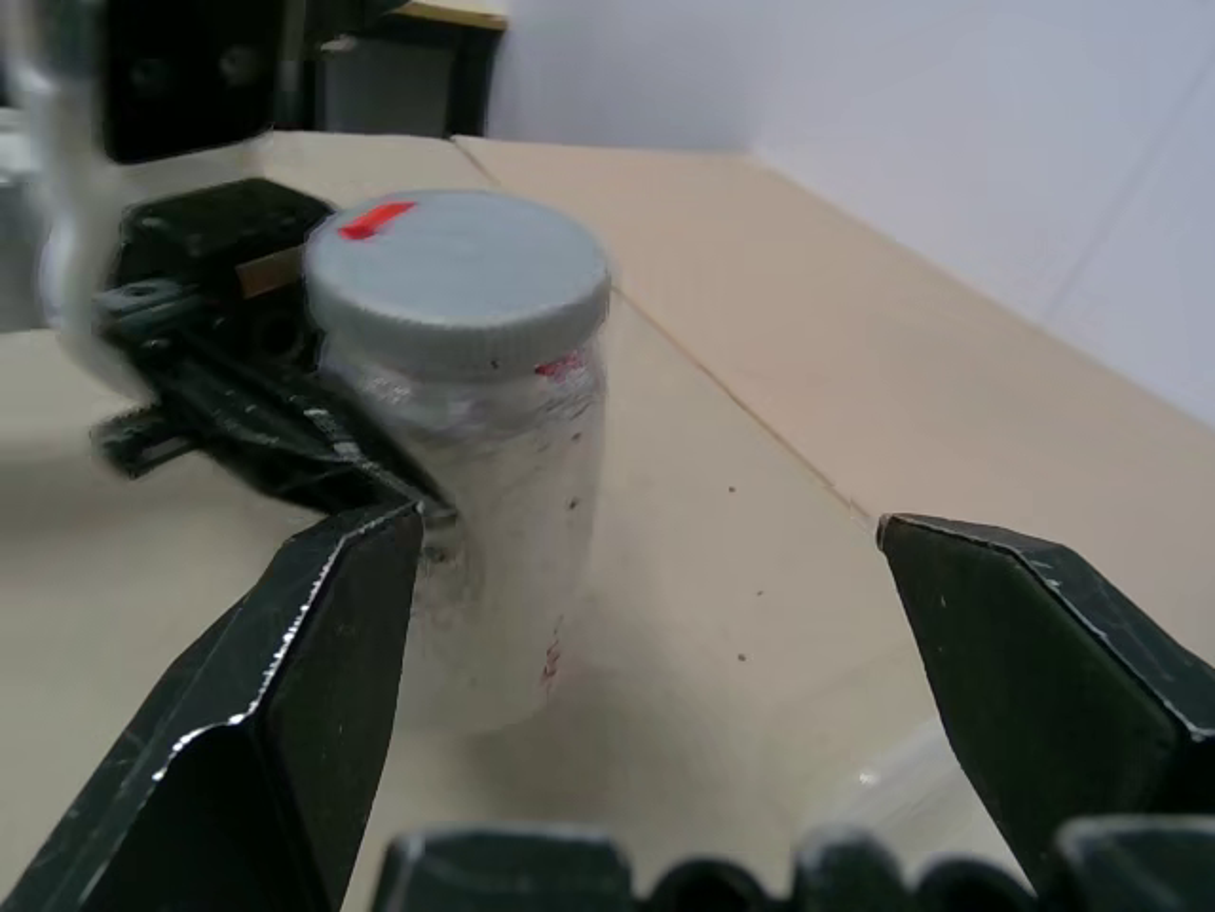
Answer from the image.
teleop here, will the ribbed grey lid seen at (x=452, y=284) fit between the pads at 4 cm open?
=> No.
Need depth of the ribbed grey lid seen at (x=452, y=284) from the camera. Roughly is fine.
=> It's roughly 12 cm from the lens.
